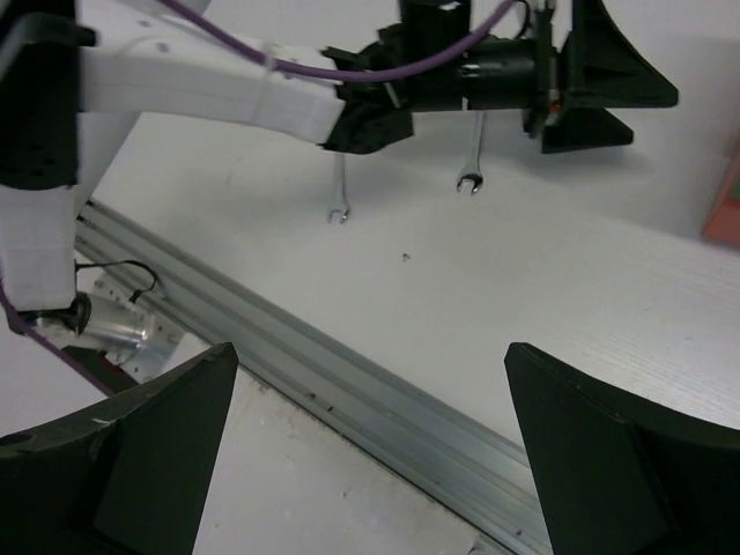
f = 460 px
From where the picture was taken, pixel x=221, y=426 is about 13.6 cm away.
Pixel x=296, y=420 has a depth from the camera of 48.5 cm.
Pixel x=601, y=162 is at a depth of 44.4 cm.
